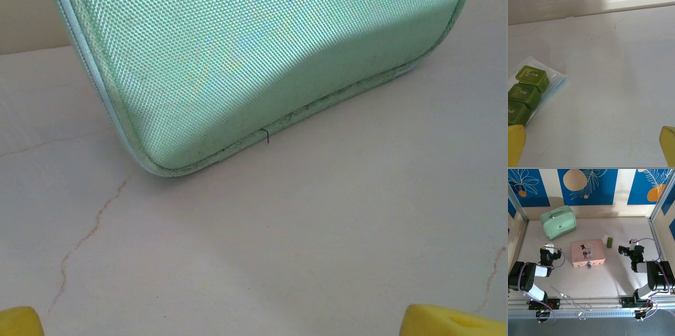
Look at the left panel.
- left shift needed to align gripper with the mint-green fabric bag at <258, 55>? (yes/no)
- No
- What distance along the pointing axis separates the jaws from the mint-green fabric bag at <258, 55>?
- 0.131 m
